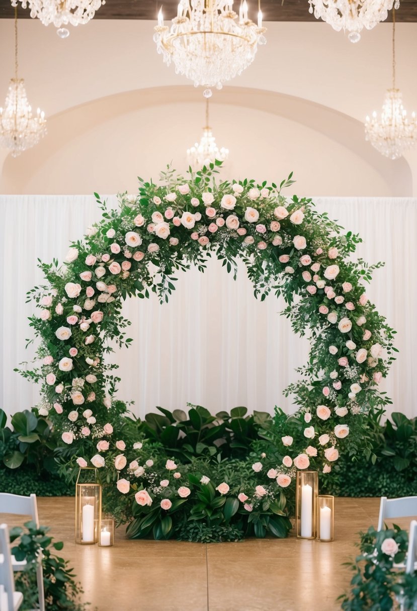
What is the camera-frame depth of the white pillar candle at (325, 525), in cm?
569.1
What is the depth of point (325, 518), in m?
5.70
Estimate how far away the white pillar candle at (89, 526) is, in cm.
555.1
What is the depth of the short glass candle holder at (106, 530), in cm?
551.2
